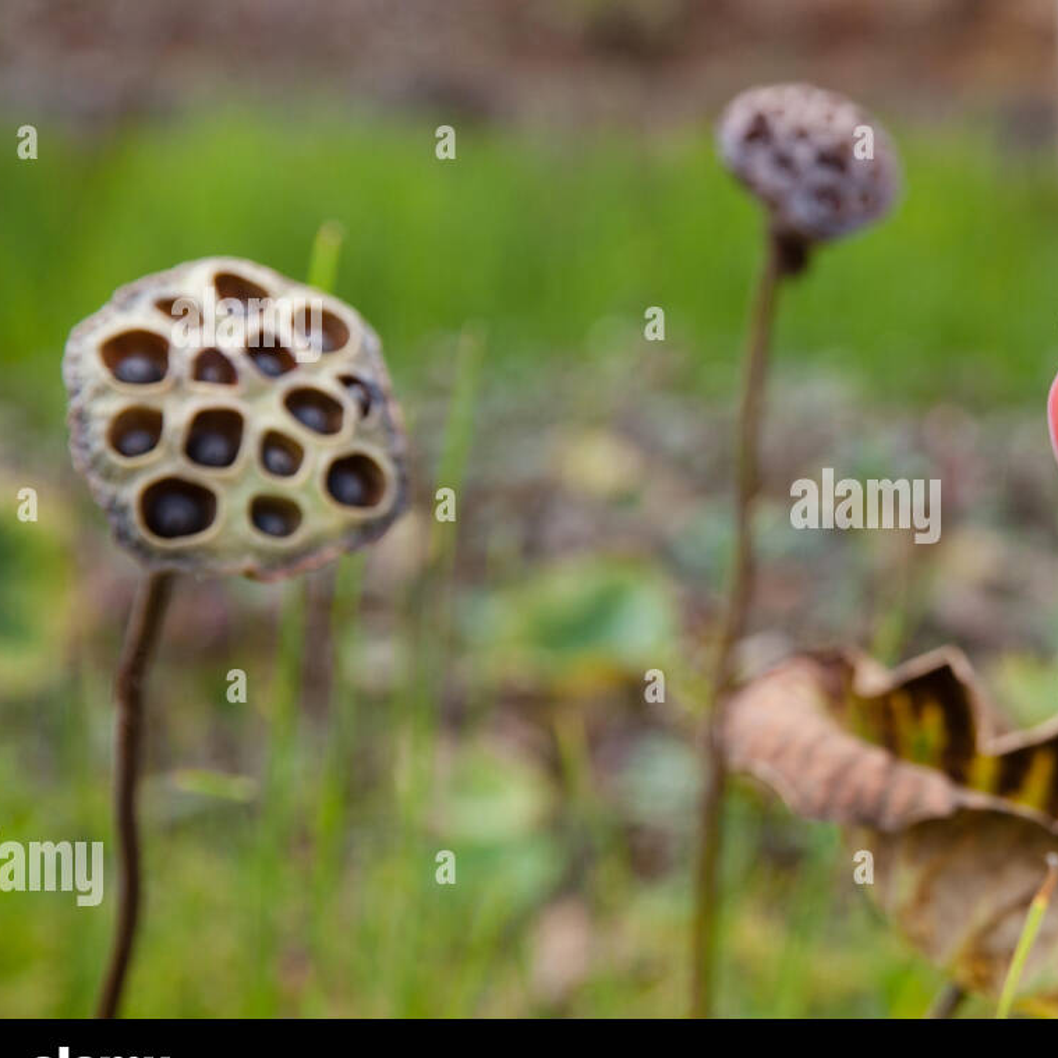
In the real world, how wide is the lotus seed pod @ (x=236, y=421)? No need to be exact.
~8 centimetres
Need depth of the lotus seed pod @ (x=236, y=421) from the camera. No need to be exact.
~61 centimetres
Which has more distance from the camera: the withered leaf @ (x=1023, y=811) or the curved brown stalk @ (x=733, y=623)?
the curved brown stalk
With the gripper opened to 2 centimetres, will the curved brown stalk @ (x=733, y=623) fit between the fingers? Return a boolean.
true
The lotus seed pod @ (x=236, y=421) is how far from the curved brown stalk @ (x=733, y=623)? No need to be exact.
~28 centimetres
